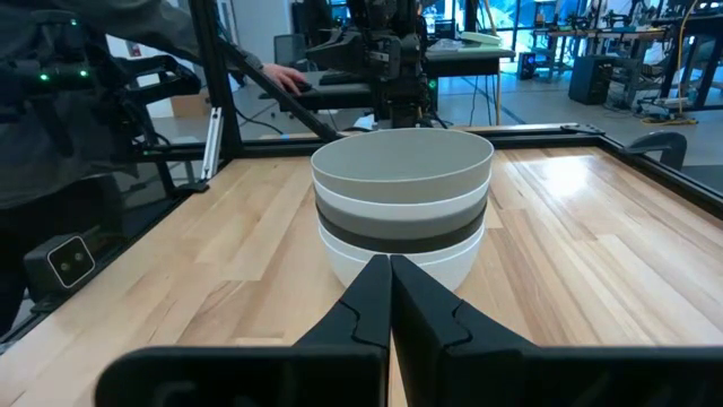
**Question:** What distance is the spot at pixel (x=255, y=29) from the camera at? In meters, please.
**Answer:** 4.801 m

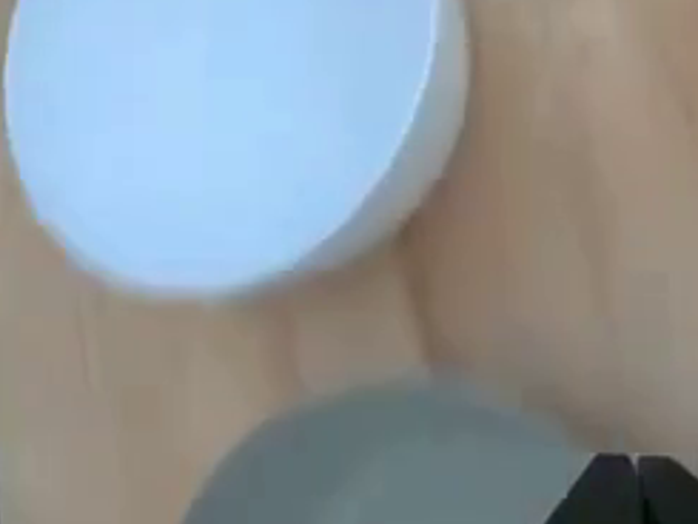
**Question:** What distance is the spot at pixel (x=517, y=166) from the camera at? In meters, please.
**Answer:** 0.304 m

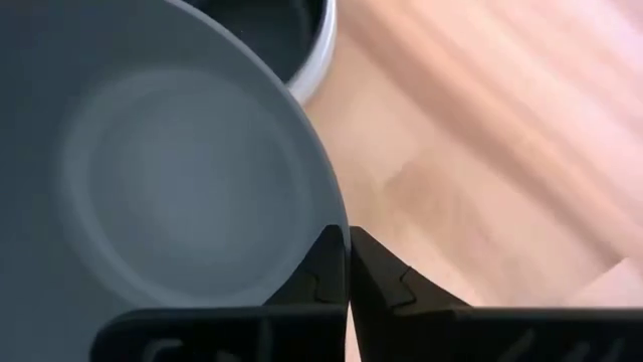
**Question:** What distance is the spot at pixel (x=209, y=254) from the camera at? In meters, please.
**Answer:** 0.147 m

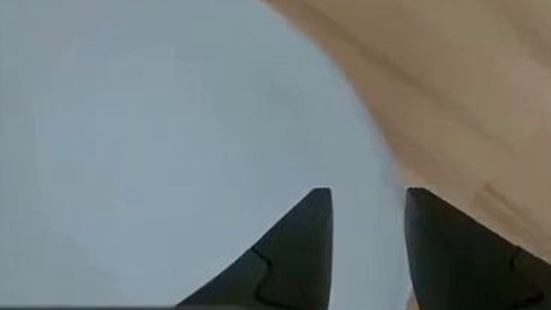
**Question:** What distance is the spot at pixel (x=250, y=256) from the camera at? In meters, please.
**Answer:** 0.074 m

